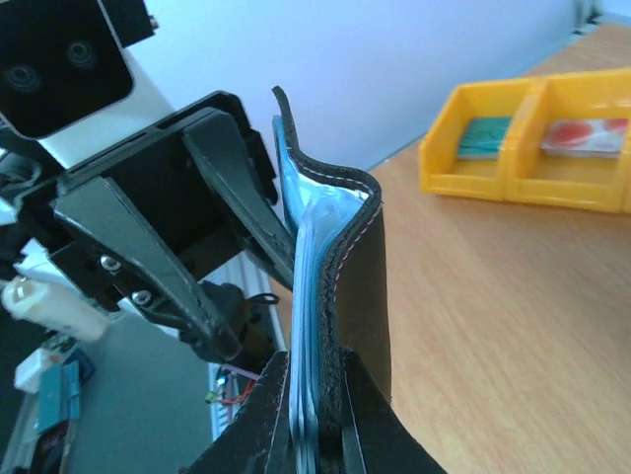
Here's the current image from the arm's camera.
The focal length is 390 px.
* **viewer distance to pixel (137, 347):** 0.707 m
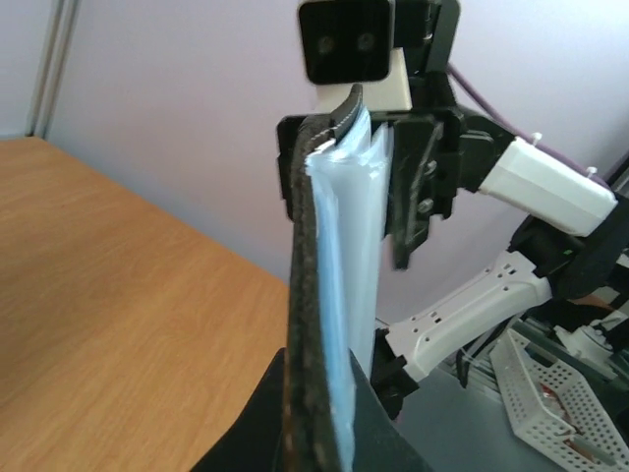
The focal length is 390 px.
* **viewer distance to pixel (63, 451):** 0.351 m
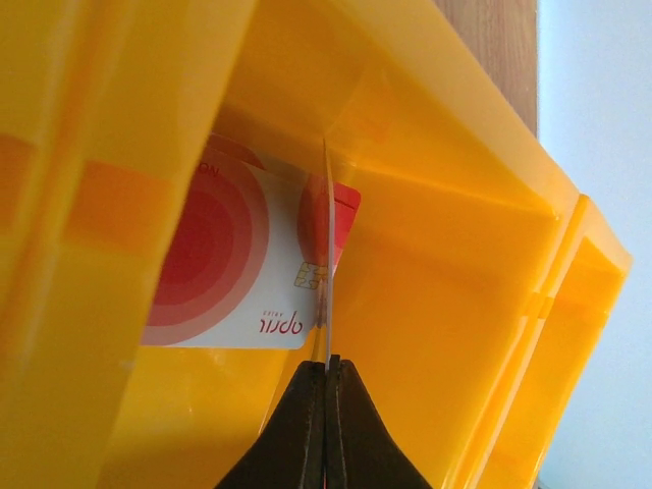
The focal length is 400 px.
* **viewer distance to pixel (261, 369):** 0.156 m
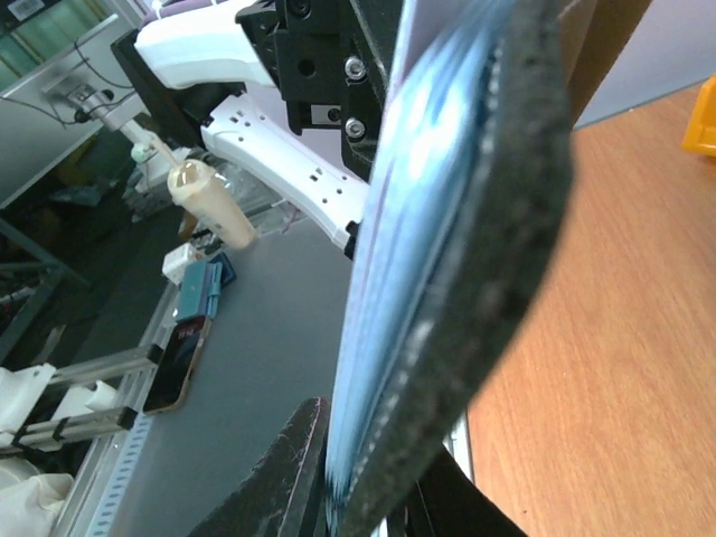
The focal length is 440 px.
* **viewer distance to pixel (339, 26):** 0.141 m
